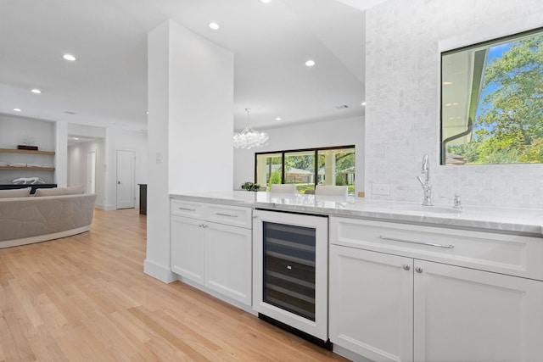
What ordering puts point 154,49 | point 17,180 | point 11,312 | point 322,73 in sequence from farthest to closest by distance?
1. point 17,180
2. point 322,73
3. point 154,49
4. point 11,312

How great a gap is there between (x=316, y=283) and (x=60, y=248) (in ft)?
13.6

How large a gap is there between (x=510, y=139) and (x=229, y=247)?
2.06 m

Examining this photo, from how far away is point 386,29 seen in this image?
6.88ft

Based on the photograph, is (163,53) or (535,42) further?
(163,53)

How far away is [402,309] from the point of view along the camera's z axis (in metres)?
1.33

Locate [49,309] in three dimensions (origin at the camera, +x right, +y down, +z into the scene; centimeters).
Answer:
(-178, 104, 213)

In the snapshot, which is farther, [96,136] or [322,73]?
[96,136]

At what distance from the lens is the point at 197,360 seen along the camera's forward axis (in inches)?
61.7

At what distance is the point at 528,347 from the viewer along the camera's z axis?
106cm

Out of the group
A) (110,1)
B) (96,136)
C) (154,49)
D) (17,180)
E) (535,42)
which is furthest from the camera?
(96,136)

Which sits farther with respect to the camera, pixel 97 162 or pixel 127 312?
pixel 97 162

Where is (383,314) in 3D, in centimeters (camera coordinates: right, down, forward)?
(59, 70, 138)

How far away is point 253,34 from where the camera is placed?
9.89ft

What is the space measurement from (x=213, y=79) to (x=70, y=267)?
2.80m

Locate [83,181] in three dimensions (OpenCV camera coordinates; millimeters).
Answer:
(-6811, 31, 9609)

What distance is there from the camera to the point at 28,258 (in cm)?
343

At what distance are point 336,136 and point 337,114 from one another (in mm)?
815

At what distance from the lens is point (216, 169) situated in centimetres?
325

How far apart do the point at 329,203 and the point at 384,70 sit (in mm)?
1184

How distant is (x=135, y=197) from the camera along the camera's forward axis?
9.04 meters

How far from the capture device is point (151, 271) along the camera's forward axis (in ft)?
9.54

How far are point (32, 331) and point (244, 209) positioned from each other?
167 cm
